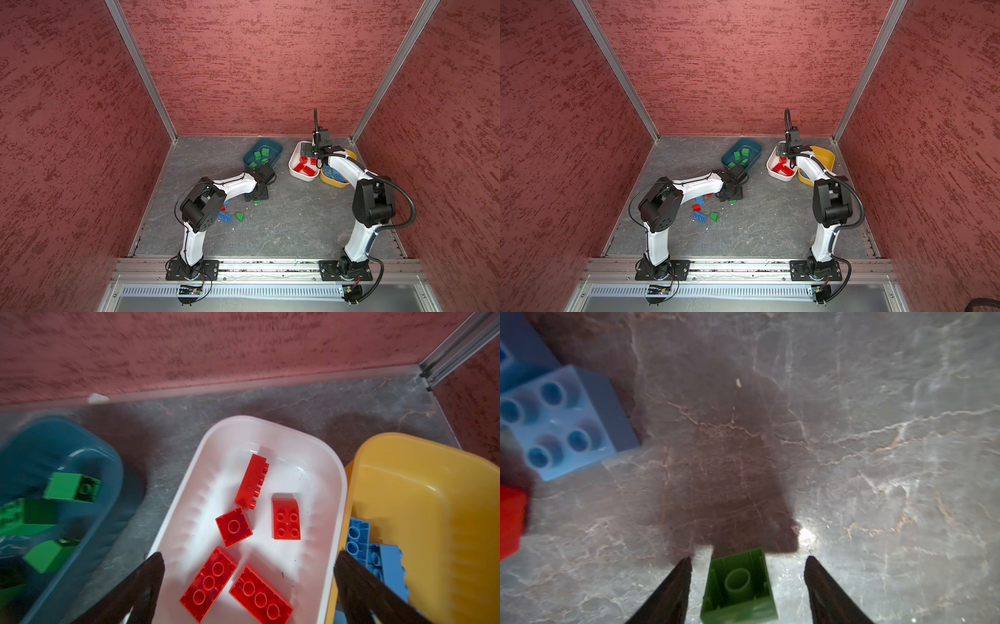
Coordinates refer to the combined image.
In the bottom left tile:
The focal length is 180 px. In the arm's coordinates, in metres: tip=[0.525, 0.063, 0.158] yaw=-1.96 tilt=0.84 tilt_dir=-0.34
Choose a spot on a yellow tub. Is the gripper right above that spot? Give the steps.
Yellow tub: at (433, 474)
Going straight down, the gripper lands at: (251, 548)
Gap right in the image ≈ 0.230 m
Gap up in the image ≈ 0.080 m
Image right, in the arm's axes = (cos(yaw), sin(yaw)) = (cos(-1.96), sin(-1.96)) = (-0.379, -0.925)
Image up, in the arm's axes = (-sin(yaw), cos(yaw)) = (0.925, -0.379)
Move = gap right * image right + gap up * image up = 0.230 * (-0.379, -0.925) + 0.080 * (0.925, -0.379) = (-0.013, -0.243) m
New position = tip + move = (0.525, 0.063) + (-0.013, -0.243) = (0.512, -0.180) m
Distance to move = sqrt((-0.013)^2 + (-0.243)^2) = 0.243 m
Lined up (within 0.02 m)? 0.243 >= 0.02, so no
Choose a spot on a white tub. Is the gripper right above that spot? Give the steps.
White tub: at (284, 462)
Going straight down, the gripper lands at: (251, 548)
Gap right in the image ≈ 0.049 m
Gap up in the image ≈ 0.105 m
Image right, in the arm's axes = (cos(yaw), sin(yaw)) = (cos(-1.96), sin(-1.96)) = (-0.379, -0.925)
Image up, in the arm's axes = (-sin(yaw), cos(yaw)) = (0.925, -0.379)
Move = gap right * image right + gap up * image up = 0.049 * (-0.379, -0.925) + 0.105 * (0.925, -0.379) = (0.079, -0.085) m
New position = tip + move = (0.525, 0.063) + (0.079, -0.085) = (0.604, -0.022) m
Distance to move = sqrt(0.079^2 + (-0.085)^2) = 0.116 m
Lined up (within 0.02 m)? 0.116 >= 0.02, so no
